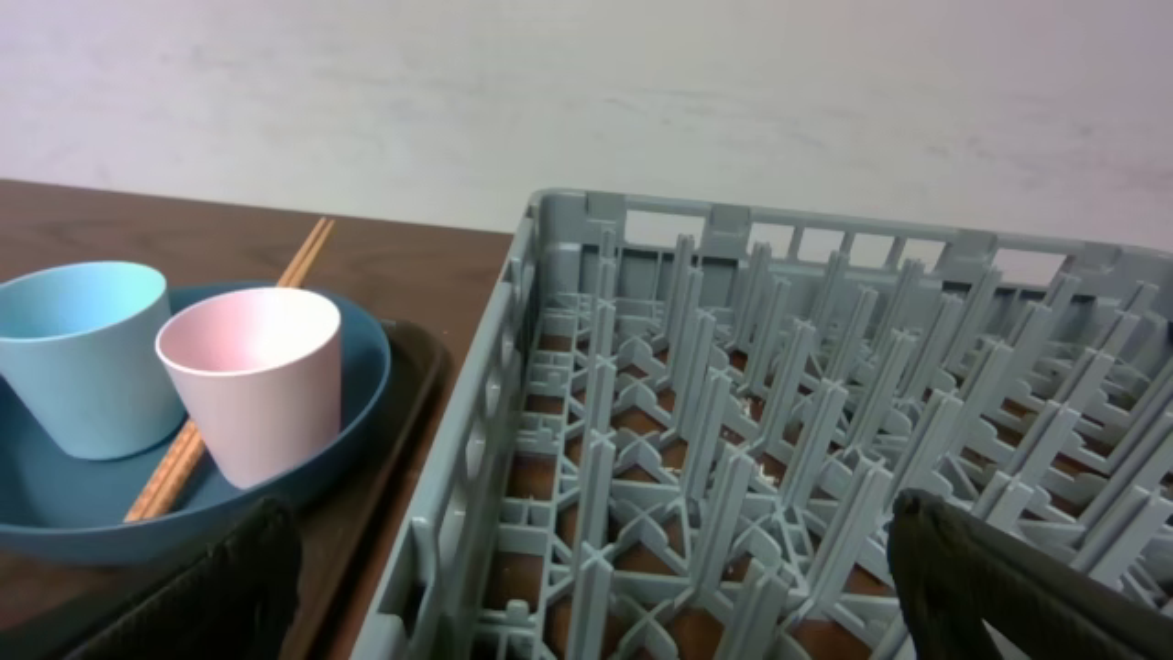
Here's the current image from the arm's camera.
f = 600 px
The horizontal direction the pink cup located at (250, 347) must move in the image to reach the blue plate located at (66, 495) is left.
In camera directions, the pink cup located at (250, 347) must be moved to the light blue cup located at (83, 310) by 9.2 centimeters left, 1.9 centimeters up and 0.5 centimeters forward.
The light blue cup located at (83, 310) is the target; the vertical direction the blue plate located at (66, 495) needs to travel in the image is up.
